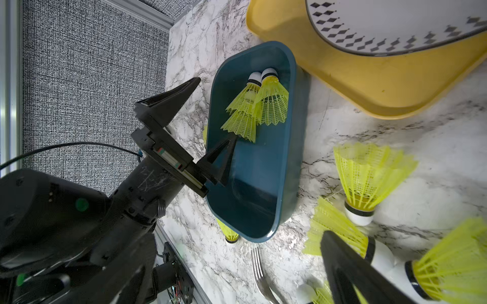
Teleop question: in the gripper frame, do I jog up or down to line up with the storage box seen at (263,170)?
down
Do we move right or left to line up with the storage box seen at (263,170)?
right
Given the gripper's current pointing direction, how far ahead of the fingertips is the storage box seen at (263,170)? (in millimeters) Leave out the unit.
185
